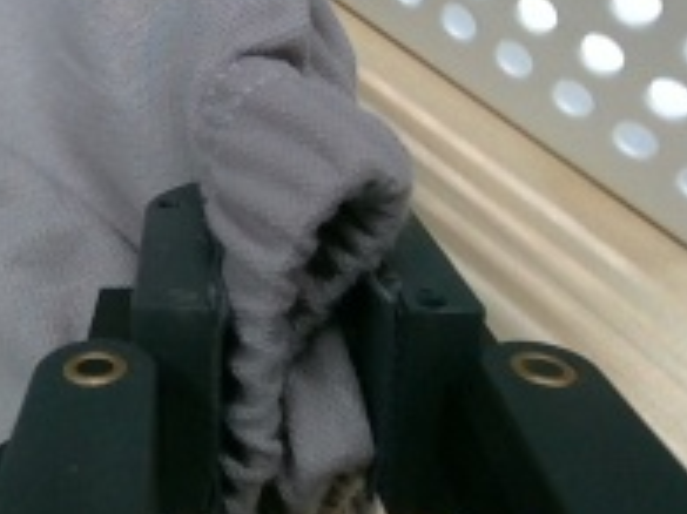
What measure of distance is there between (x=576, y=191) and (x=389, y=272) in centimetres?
11.8

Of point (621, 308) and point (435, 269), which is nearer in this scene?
point (435, 269)

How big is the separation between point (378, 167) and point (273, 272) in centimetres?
1.6

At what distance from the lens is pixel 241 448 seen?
0.269 ft

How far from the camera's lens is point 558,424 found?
0.069 meters

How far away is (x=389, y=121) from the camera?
0.193 meters

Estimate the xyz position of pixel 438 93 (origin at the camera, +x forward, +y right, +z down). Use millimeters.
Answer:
(198, 23, -41)

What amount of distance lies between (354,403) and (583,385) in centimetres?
2.4

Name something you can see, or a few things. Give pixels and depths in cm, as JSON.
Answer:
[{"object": "bunched elastic hem", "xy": [294, 188], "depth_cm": 8.0}]

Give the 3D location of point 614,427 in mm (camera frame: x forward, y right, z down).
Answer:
(70, 22, 14)

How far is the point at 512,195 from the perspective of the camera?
188 millimetres

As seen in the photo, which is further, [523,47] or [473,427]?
[523,47]

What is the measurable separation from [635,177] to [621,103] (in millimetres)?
21

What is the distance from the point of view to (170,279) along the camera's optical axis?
77 mm

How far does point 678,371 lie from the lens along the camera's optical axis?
0.176 meters

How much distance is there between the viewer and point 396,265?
8.5 cm

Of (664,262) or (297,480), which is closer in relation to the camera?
(297,480)

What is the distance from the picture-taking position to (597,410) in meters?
0.072
